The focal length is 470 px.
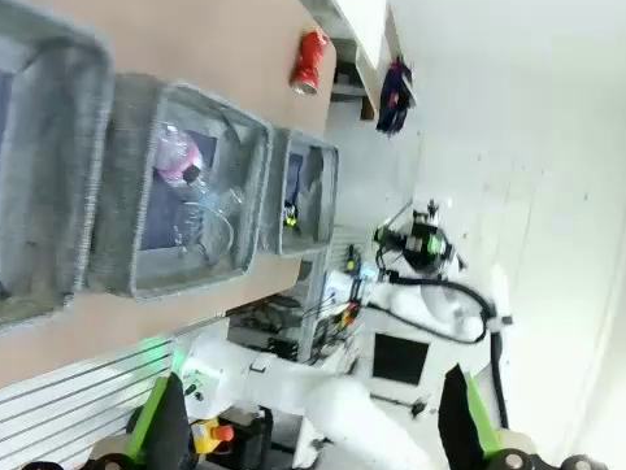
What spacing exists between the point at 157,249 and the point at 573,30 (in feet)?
10.158

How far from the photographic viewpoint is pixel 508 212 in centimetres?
374.7

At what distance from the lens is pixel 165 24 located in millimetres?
503

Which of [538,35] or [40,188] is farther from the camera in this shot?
[538,35]

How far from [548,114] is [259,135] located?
12.382 ft

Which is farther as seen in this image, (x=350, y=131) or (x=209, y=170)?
(x=350, y=131)

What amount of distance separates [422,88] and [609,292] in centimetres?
239.6

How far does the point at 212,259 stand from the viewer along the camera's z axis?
0.681 meters

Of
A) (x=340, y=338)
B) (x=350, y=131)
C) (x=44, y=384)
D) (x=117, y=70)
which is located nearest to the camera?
(x=117, y=70)

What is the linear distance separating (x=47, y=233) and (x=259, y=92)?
0.505 m

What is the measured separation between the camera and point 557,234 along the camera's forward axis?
3.622m

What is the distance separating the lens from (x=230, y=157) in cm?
67.1

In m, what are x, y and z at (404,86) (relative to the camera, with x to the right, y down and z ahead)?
(0.566, -0.913, 2.773)

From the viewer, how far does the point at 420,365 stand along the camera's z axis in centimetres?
282.5

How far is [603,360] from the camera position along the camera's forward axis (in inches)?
129.03

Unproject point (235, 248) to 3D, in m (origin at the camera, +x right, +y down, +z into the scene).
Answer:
(-0.112, 0.019, 0.679)

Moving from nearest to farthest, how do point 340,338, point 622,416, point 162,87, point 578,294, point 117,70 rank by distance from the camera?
point 162,87 < point 117,70 < point 340,338 < point 622,416 < point 578,294

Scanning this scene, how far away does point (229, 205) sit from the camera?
676 mm

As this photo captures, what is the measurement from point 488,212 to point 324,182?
3.153m

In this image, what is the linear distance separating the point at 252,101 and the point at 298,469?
1904 mm

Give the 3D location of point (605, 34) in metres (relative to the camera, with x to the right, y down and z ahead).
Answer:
(1.897, -1.310, 2.441)

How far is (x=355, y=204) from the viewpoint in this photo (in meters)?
4.102

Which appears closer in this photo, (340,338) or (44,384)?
(44,384)
